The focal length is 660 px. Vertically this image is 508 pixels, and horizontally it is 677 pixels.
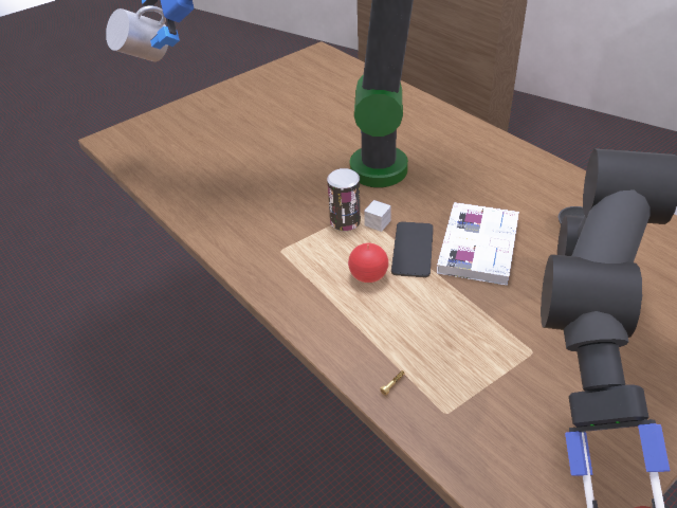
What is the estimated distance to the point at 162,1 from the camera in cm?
128.5

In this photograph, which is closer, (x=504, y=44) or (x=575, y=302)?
(x=575, y=302)

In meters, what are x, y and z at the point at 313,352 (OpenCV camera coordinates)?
(-0.044, 0.176, 1.163)

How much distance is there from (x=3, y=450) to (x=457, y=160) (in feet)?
5.386

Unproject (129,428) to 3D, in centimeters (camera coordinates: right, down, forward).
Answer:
(-66.5, 55.4, 208.7)

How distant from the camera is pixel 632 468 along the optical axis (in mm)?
976

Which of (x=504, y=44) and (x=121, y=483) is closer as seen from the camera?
(x=121, y=483)

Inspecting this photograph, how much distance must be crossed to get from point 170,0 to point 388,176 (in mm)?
583

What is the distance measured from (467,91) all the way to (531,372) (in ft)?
5.927

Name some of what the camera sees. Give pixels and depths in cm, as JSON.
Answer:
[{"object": "mug", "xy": [135, 33], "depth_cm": 132.0}, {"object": "cube", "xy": [378, 215], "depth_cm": 137.2}, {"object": "can", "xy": [344, 199], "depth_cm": 134.0}, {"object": "phone", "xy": [413, 250], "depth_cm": 133.8}]

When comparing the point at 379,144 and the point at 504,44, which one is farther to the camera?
the point at 504,44

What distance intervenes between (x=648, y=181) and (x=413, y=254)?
50.6 cm

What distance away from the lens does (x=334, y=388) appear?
43.97 inches

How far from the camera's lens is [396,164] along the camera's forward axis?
151.7cm

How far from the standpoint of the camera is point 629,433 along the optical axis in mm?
1019

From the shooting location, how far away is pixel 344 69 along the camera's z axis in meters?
1.949

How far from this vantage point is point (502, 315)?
120.8 centimetres

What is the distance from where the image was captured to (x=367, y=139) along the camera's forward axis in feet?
4.800
